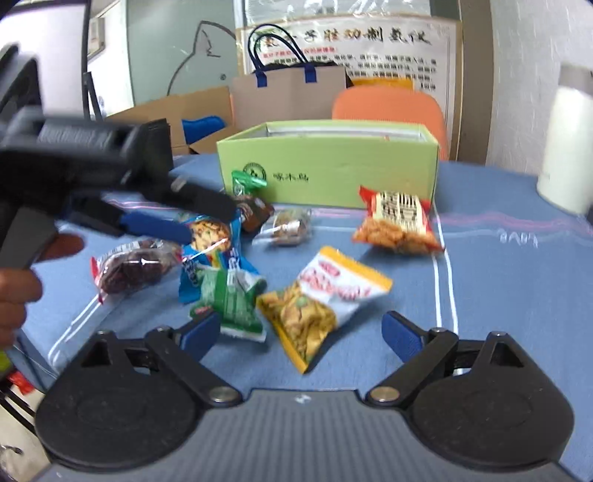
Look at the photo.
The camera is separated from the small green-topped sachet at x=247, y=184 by 33.6 centimetres.
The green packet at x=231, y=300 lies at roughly 16.9 centimetres from the camera.
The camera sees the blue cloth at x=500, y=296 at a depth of 18.5 centimetres.
